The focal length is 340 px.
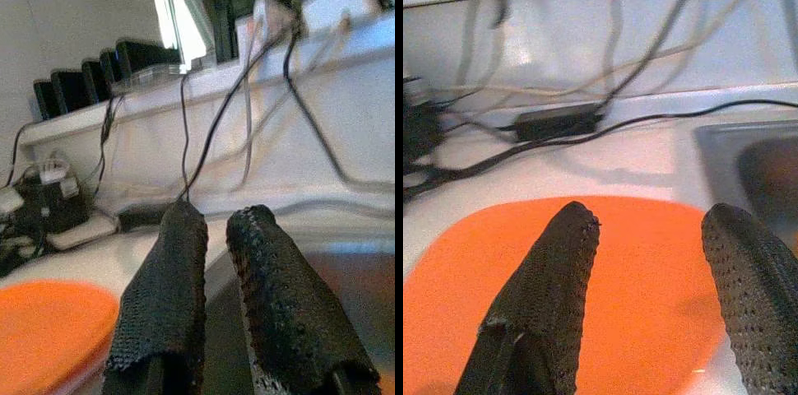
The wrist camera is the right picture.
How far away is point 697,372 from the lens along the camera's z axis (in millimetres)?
165

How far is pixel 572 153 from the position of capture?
458 mm

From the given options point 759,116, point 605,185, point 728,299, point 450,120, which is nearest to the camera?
point 728,299

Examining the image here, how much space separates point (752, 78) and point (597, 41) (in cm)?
23.9

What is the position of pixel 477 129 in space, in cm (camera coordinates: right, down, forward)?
(-20.6, -11.4, 57.2)

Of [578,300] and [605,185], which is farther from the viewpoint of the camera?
[605,185]

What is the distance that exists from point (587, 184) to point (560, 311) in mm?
320

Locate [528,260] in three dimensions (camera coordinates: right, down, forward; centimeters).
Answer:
(-1.6, 1.4, 7.3)

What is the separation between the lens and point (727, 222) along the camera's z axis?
8.5 centimetres

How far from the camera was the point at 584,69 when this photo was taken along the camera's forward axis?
51.4cm

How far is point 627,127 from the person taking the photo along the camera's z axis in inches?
20.16

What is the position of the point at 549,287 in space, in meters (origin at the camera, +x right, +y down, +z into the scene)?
(-0.010, 0.018, 0.067)

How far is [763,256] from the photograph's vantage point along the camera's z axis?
6.8cm

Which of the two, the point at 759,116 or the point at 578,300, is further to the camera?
the point at 759,116

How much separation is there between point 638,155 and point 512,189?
159mm

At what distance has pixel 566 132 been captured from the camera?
0.50 m

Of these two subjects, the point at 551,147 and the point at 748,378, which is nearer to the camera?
the point at 748,378

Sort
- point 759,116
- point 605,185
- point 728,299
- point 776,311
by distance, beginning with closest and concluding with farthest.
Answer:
point 776,311 < point 728,299 < point 605,185 < point 759,116

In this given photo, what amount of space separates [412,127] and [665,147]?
0.37 meters

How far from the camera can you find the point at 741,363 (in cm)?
7.5

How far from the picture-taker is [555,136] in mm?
501

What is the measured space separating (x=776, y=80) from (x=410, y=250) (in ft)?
1.72

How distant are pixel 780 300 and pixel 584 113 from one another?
0.47 meters
